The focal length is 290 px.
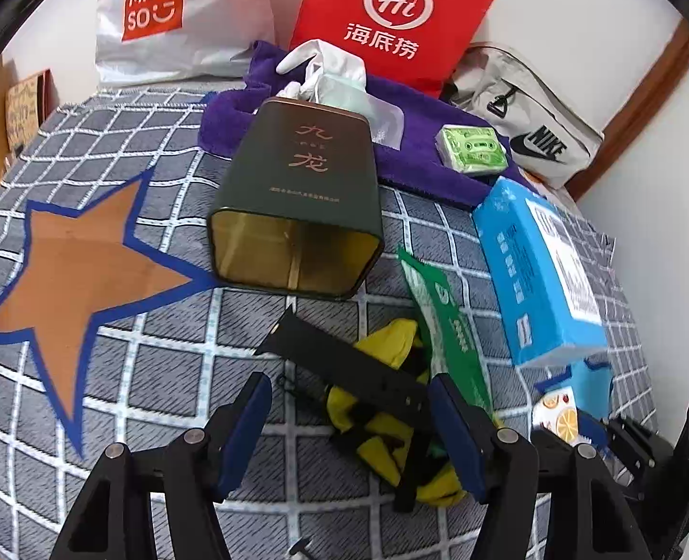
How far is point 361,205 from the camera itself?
0.132 m

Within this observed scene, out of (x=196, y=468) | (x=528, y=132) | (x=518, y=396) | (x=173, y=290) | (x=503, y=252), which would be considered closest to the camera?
(x=196, y=468)

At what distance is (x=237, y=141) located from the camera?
0.202 m

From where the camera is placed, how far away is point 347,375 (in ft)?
0.399

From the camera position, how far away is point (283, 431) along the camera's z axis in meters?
0.124

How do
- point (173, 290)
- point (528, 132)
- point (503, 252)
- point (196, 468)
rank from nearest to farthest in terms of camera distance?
1. point (196, 468)
2. point (173, 290)
3. point (503, 252)
4. point (528, 132)

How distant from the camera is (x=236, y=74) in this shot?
28.7cm

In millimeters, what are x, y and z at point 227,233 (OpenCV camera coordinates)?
(-51, -21, 121)

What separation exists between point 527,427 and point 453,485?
3.74 inches

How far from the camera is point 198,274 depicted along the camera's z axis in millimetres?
153

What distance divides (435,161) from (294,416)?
292mm

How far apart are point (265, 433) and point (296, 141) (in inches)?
5.85

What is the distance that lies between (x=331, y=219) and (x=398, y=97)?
0.334 m

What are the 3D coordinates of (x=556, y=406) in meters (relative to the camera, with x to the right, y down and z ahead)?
(0.162, 0.093, 0.165)

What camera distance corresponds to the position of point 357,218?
126 mm

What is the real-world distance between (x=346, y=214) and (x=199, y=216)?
0.107 m

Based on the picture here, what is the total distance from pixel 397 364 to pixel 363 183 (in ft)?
0.292

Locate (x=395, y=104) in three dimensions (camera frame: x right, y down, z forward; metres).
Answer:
(0.068, -0.247, 0.353)

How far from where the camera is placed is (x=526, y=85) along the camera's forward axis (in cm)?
31.7

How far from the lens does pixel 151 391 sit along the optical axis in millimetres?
112

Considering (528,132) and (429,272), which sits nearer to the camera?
(429,272)

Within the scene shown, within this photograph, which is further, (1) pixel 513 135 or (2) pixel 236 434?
(1) pixel 513 135
